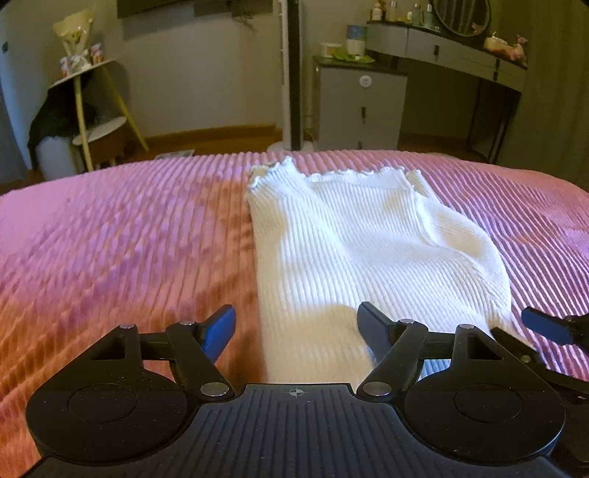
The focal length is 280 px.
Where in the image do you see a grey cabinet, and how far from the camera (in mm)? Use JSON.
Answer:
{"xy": [363, 107], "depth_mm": 1080}

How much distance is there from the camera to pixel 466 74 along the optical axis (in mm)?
1204

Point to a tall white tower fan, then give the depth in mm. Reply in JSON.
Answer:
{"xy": [293, 74], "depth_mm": 1120}

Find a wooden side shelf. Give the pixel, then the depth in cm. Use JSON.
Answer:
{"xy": [81, 119], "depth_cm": 105.7}

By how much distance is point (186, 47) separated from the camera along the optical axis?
3.933 feet

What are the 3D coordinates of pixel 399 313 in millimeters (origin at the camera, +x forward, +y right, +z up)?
(138, 56, -38)

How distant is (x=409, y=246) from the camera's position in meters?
0.196

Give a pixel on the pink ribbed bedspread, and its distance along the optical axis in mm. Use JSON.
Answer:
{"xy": [110, 239], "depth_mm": 253}

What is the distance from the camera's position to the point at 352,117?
111.6 centimetres

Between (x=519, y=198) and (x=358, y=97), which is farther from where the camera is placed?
(x=358, y=97)

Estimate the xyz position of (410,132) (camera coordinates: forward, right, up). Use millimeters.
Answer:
(1548, 737, 714)

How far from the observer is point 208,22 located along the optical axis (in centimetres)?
110.7

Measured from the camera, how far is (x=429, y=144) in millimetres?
1529

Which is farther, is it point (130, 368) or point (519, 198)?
point (519, 198)

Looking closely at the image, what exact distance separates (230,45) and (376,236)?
5.153 feet

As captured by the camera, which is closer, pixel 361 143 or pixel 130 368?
pixel 130 368

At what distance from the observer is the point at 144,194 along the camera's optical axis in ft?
1.001

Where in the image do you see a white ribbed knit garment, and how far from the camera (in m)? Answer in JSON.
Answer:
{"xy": [361, 250], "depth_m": 0.189}

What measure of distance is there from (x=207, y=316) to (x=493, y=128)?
183.1 centimetres

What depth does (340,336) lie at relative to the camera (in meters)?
0.134

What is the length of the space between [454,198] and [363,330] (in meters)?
0.265

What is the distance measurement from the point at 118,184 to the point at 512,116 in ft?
5.644
